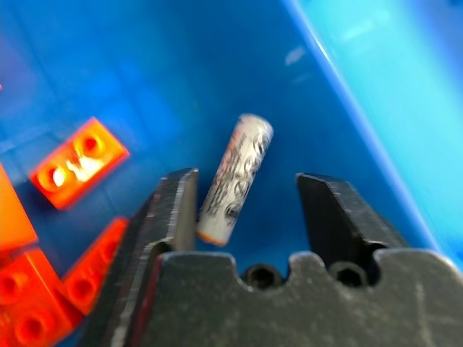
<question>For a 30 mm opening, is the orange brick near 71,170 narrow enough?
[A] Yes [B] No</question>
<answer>[A] Yes</answer>
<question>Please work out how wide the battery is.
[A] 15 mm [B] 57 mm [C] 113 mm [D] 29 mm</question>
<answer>[A] 15 mm</answer>
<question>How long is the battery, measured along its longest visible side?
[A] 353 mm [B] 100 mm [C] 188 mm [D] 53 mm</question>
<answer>[D] 53 mm</answer>
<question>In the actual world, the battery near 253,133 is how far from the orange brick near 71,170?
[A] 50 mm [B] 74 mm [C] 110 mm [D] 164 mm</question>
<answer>[B] 74 mm</answer>
